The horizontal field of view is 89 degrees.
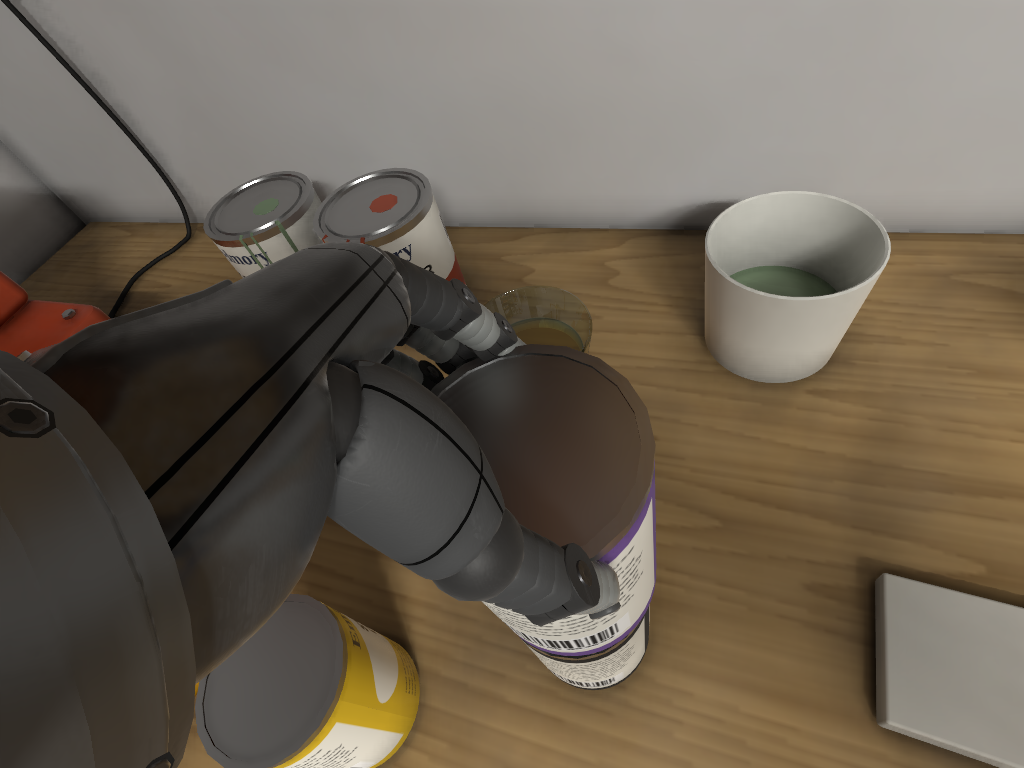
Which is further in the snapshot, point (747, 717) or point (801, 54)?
point (801, 54)

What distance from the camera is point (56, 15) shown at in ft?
1.80

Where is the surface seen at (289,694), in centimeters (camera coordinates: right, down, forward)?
(-10.4, 14.6, 24.4)

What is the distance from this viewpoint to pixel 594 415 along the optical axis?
5.89 inches

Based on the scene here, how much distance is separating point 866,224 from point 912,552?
0.22 m

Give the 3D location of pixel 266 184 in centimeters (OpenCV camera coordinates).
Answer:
(-24.9, -20.3, 52.9)

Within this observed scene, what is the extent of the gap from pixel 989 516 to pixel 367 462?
414 mm

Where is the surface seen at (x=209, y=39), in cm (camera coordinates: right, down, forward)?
(-30.3, -34.5, 52.2)

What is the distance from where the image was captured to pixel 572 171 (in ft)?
1.73

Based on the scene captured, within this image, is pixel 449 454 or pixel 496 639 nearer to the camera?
pixel 449 454

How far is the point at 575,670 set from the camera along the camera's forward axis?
0.26m

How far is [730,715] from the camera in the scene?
0.966 feet

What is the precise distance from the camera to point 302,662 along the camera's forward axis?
0.25 meters

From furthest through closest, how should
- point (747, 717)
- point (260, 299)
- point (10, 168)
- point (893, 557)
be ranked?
point (10, 168) → point (893, 557) → point (747, 717) → point (260, 299)

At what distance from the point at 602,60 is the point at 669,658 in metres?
0.45

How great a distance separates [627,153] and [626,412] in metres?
0.42

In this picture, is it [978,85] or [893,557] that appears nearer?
[893,557]

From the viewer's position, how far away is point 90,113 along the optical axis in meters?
0.65

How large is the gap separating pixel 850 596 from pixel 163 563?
0.38 metres

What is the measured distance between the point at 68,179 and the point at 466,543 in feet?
3.28

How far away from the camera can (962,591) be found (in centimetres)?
30.7

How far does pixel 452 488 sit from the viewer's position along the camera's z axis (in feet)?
0.27

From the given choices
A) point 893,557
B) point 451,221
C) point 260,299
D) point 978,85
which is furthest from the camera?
point 451,221
